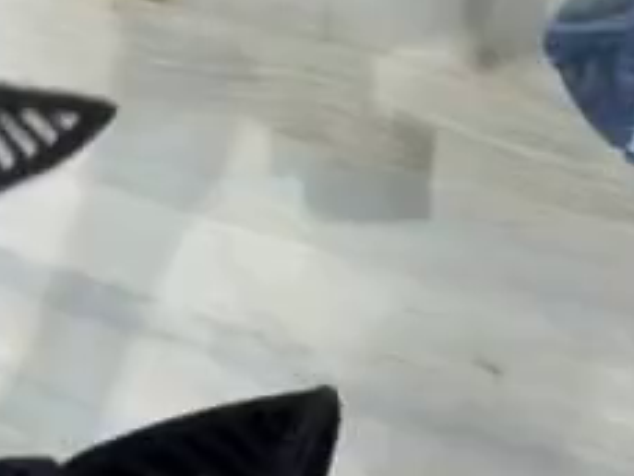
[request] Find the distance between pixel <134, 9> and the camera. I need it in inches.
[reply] 20.6
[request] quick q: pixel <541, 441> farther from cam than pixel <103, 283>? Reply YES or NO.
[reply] NO.
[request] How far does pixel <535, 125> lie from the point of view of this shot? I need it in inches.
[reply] 16.4
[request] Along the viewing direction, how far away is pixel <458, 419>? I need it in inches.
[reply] 17.2
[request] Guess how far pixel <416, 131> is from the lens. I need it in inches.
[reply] 17.6
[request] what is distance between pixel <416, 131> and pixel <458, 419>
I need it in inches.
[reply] 5.0
